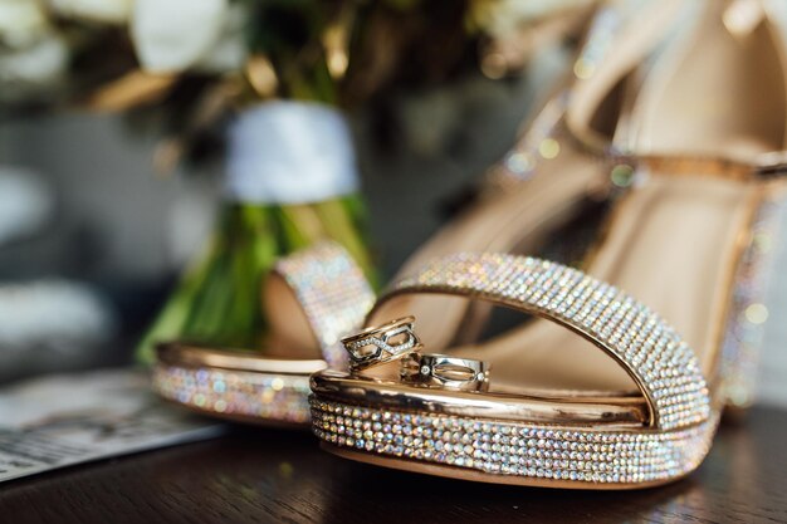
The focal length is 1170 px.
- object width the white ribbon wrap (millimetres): 48
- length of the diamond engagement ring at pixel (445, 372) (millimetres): 22
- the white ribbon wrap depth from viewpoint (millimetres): 446
